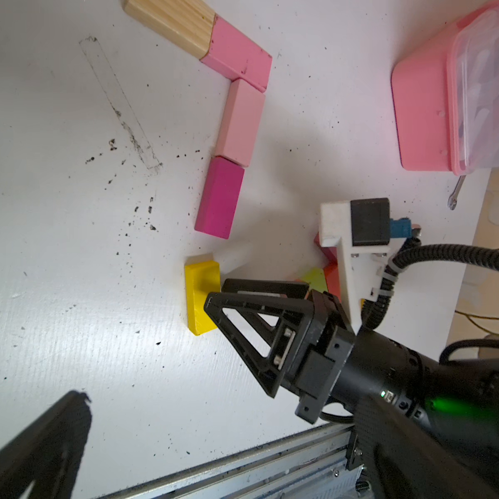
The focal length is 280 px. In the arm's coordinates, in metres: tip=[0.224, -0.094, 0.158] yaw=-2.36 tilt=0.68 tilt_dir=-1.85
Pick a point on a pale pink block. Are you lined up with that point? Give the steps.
Pale pink block: at (240, 124)
Spot straight below the gripper: (114, 294)
Offset right in the picture: about 0.103 m
Offset up in the picture: about 0.125 m
Picture right, in the arm's axes = (cos(yaw), sin(yaw)) = (cos(-2.36), sin(-2.36)) = (-0.710, -0.704)
Picture up, in the arm's axes = (-sin(yaw), cos(yaw)) = (0.704, -0.710)
Move = offset right * picture right + offset up * picture up = 0.103 * (-0.710, -0.704) + 0.125 * (0.704, -0.710) = (0.015, -0.161) m
Goal = tip + move = (0.224, -0.094) + (0.015, -0.161) = (0.239, -0.255) m
Distance to move = sqrt(0.015^2 + (-0.161)^2) = 0.162 m
Lined up (within 0.02 m)? 0.162 >= 0.02, so no
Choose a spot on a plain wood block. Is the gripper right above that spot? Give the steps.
Plain wood block: at (173, 24)
Spot straight below the gripper: (114, 294)
Offset right in the picture: about 0.045 m
Offset up in the picture: about 0.178 m
Picture right, in the arm's axes = (cos(yaw), sin(yaw)) = (cos(-2.36), sin(-2.36)) = (-0.710, -0.704)
Picture up, in the arm's axes = (-sin(yaw), cos(yaw)) = (0.704, -0.710)
Move = offset right * picture right + offset up * picture up = 0.045 * (-0.710, -0.704) + 0.178 * (0.704, -0.710) = (0.093, -0.158) m
Goal = tip + move = (0.224, -0.094) + (0.093, -0.158) = (0.317, -0.252) m
Distance to move = sqrt(0.093^2 + (-0.158)^2) = 0.183 m
Lined up (within 0.02 m)? 0.183 >= 0.02, so no
